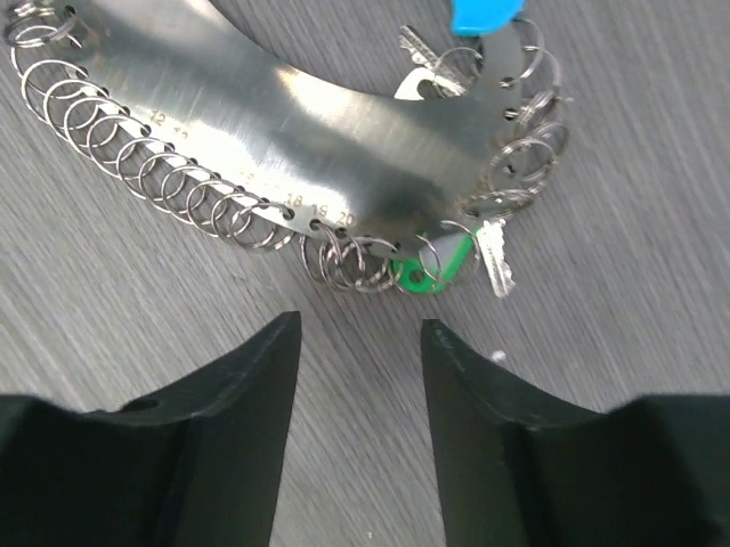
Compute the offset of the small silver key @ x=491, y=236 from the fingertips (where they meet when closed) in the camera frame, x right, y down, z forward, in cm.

(4.8, -3.1, 1.3)

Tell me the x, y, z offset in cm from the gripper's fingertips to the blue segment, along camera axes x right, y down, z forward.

(3.8, -9.8, -1.0)

